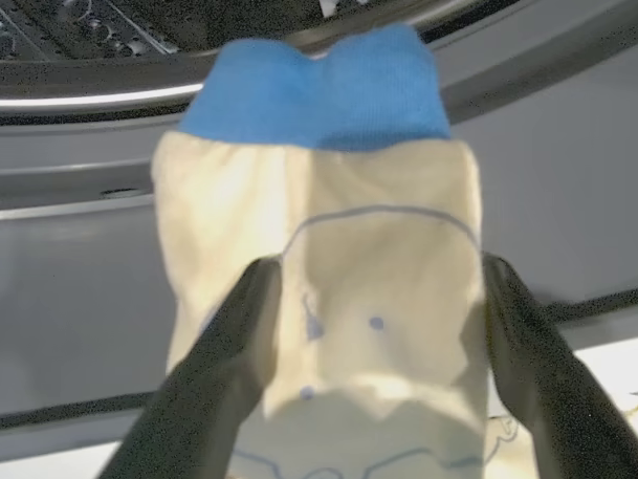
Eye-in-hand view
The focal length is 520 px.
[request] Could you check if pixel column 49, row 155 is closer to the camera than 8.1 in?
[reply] Yep
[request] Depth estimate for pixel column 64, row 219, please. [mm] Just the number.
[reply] 136
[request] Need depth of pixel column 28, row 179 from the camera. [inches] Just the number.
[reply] 5.5
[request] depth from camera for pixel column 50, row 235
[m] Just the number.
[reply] 0.135
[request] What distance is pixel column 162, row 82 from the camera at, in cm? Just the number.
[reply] 15.3
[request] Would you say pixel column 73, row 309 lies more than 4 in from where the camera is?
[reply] Yep
